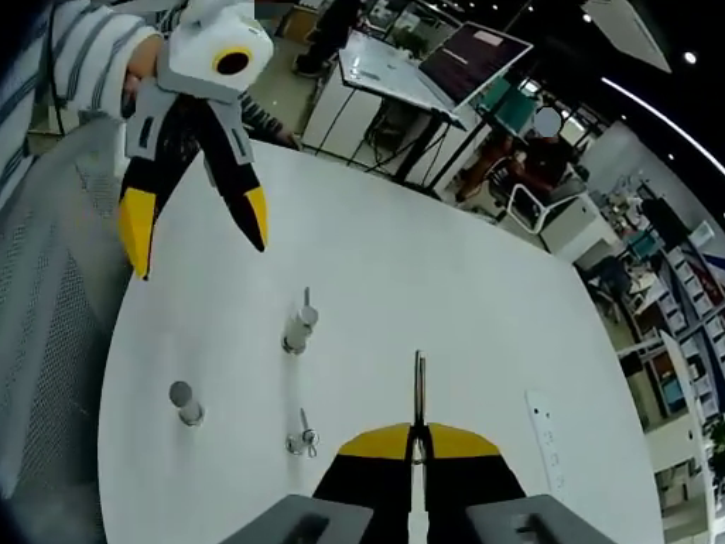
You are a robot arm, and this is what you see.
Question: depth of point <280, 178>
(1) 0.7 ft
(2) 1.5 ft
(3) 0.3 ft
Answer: 2

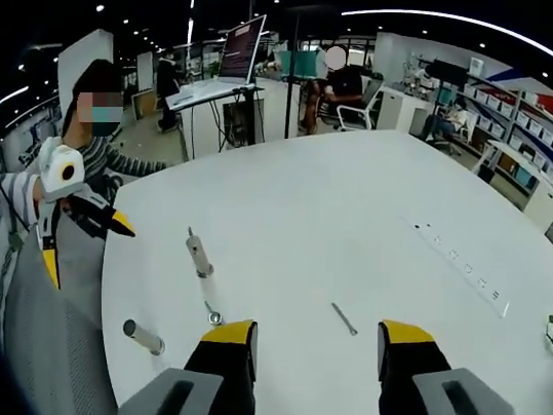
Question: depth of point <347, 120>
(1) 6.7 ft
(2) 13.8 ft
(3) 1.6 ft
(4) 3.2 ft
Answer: 1

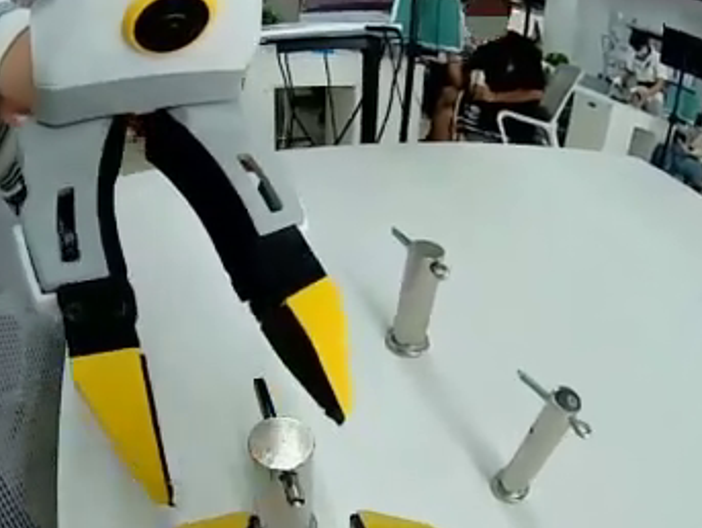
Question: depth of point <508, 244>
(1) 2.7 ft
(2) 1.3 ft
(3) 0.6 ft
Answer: 2

